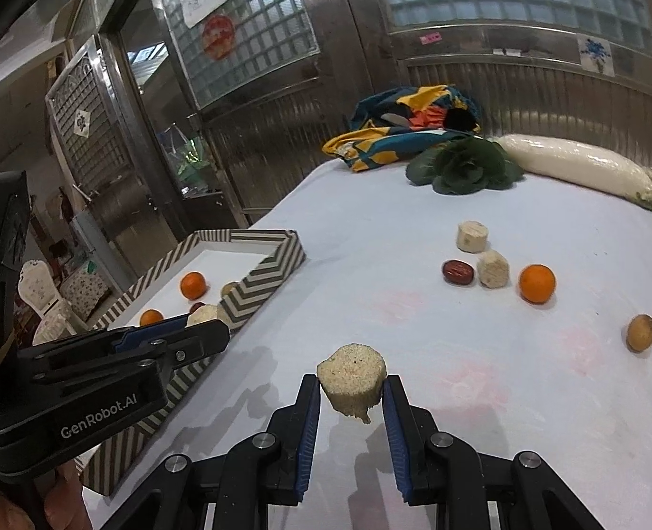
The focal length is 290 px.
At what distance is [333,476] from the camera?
135mm

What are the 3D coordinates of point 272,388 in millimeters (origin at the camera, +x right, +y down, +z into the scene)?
(-41, 90, 201)

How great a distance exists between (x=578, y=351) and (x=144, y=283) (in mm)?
507

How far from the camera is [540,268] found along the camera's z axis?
0.604ft

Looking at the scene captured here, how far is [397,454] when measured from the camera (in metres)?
0.074

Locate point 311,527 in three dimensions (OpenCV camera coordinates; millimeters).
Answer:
(-11, 140, 111)

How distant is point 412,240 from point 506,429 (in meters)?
0.217

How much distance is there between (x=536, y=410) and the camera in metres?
0.125

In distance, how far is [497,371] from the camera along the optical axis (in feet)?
0.515

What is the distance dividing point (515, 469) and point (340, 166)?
633 millimetres

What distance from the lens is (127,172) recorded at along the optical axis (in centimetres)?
158.3

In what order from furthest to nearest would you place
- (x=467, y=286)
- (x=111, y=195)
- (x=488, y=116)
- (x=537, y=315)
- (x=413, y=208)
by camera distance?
1. (x=111, y=195)
2. (x=488, y=116)
3. (x=413, y=208)
4. (x=467, y=286)
5. (x=537, y=315)

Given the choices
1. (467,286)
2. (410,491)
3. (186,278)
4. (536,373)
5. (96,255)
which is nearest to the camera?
(410,491)

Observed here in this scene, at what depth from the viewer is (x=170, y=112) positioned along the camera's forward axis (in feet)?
4.608

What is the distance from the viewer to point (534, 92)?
42.6 cm

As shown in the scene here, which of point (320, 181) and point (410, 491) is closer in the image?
point (410, 491)

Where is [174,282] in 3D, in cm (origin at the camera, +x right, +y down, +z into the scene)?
(-22.8, 1.9, 40.1)

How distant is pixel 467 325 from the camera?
0.195 meters

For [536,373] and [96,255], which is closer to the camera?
[536,373]

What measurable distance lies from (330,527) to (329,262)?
24.8 cm

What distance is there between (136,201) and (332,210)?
191.2cm

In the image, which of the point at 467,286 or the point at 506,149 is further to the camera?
the point at 506,149

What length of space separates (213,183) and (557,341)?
1.722m
